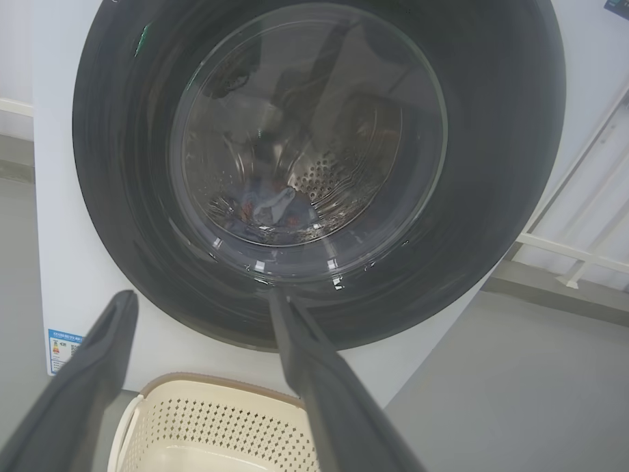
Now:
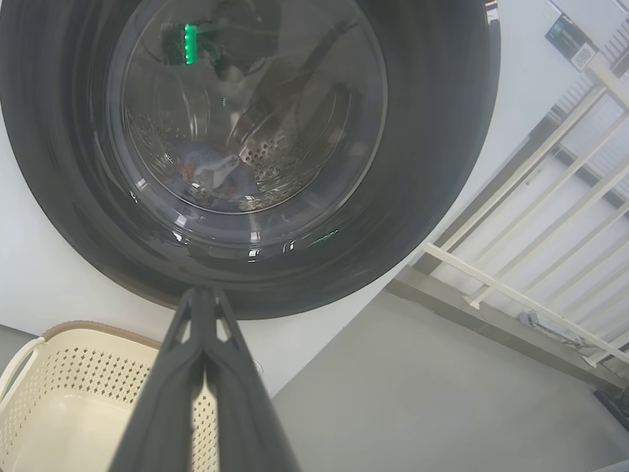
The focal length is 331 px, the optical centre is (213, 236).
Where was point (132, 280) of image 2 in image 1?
[217, 327]
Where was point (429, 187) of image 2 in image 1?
[511, 184]
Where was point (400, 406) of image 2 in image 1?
[516, 414]
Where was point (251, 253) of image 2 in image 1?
[335, 282]
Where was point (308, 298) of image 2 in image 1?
[400, 319]
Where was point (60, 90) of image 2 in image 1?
[128, 167]
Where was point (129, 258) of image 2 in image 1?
[211, 306]
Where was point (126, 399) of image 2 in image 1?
[222, 444]
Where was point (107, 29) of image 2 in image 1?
[161, 103]
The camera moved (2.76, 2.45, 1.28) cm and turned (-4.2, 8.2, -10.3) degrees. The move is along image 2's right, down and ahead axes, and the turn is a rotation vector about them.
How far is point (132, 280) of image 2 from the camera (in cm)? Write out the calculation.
Match in image 1: (217, 327)
Lens distortion: small
With the camera's turn undone = (217, 327) rotated by (4.2, -8.2, 10.3) degrees = (156, 297)
Shift in x = 156 - 132 = 24 px
Pixels from centre = 156 - 213 = -57 px
Depth = (focal length * move right - pixels from centre * move ahead) / shift = (331 * 2.76 - (-57) * 1.28) / 24 = (913.56 - (-72.96)) / 24 = 986.52 / 24 = 41.1 cm
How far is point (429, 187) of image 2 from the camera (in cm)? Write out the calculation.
Match in image 1: (511, 184)
Lens distortion: too large to triangulate
Estimated depth: about 34.4 cm
